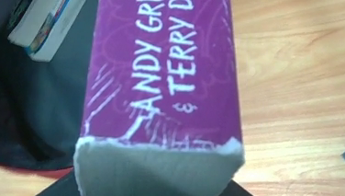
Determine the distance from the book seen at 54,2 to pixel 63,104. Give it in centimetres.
10.6 cm.
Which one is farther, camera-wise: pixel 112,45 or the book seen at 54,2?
The book seen at 54,2.
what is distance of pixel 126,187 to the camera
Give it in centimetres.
7.4 cm.
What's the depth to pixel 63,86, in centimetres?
42.2 cm.
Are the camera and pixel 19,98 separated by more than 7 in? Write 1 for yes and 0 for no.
1
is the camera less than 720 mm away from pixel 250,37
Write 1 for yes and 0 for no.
1
